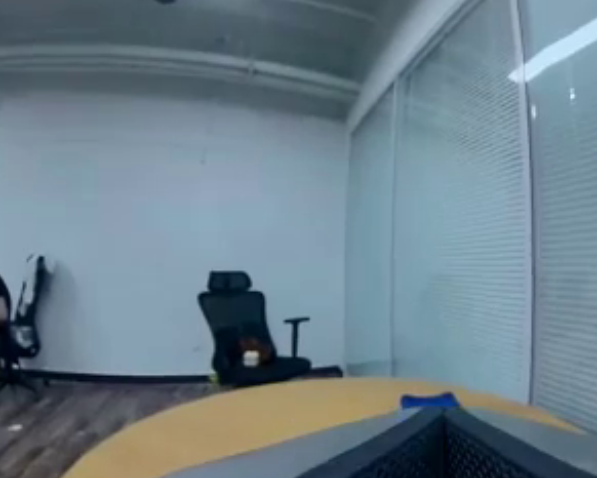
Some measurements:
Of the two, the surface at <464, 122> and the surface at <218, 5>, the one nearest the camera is the surface at <464, 122>.
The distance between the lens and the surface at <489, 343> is 0.90 m.
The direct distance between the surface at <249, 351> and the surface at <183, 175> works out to 1.70 m.
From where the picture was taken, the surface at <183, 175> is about 2.97 m away.
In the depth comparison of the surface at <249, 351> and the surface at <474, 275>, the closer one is the surface at <474, 275>.
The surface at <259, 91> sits 3.13 m from the camera.
